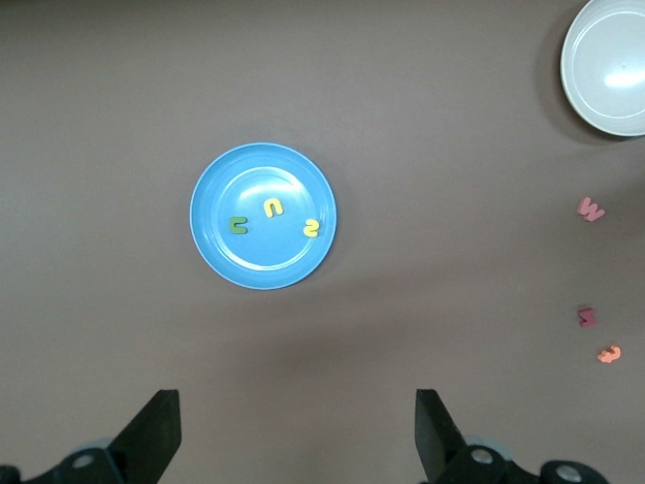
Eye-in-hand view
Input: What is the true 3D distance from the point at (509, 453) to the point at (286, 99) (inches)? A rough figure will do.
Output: 24 inches.
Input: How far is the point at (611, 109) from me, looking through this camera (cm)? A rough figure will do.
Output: 55 centimetres.
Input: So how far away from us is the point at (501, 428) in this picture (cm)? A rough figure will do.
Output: 59 centimetres.
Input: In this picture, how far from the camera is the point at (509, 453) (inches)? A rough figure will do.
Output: 23 inches.
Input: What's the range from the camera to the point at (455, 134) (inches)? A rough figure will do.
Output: 22 inches.
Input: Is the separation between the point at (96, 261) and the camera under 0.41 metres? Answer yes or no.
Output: No.
